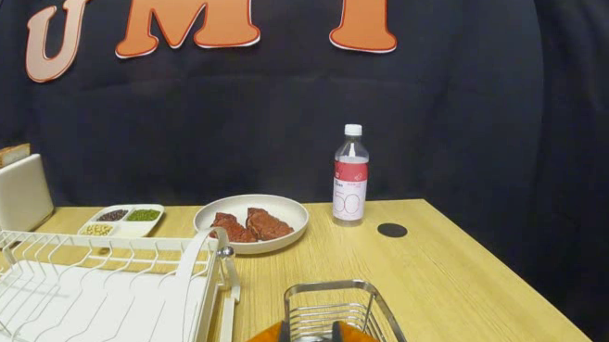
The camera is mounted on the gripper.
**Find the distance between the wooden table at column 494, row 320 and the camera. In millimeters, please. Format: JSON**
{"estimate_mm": 236}

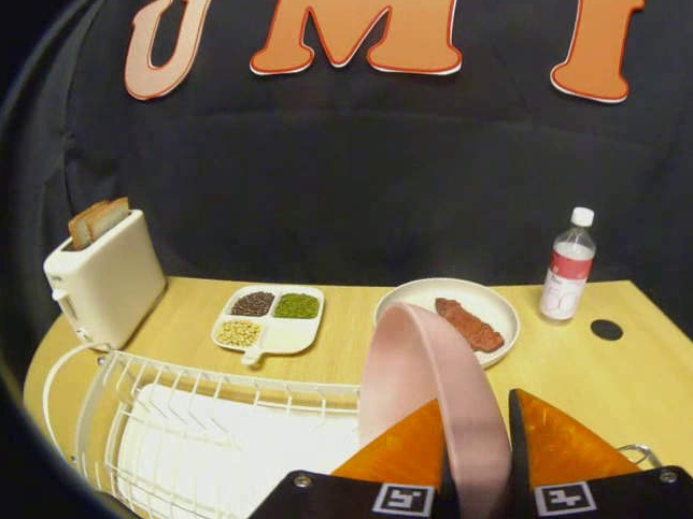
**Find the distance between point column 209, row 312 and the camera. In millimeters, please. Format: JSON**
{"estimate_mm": 521}

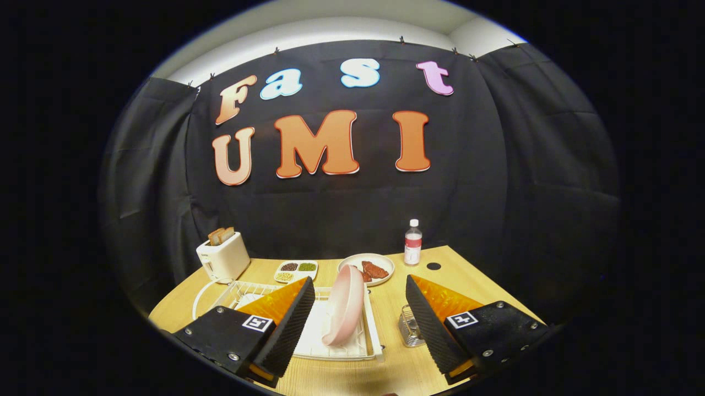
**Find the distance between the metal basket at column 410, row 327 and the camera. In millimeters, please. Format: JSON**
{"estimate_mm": 258}

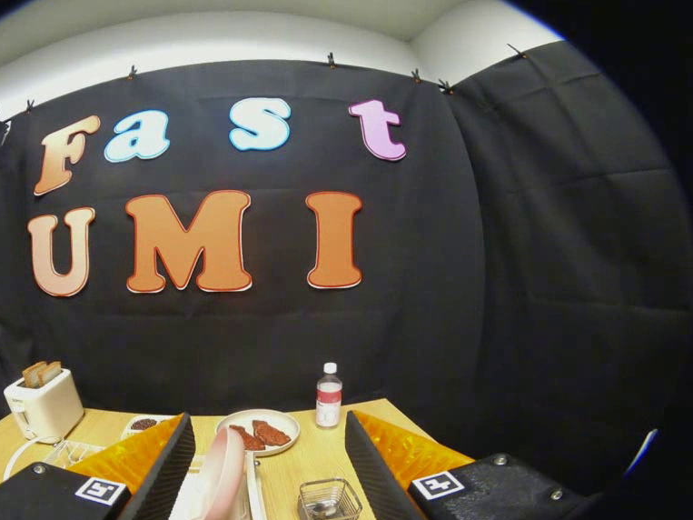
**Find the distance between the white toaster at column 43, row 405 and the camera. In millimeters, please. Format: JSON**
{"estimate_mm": 282}

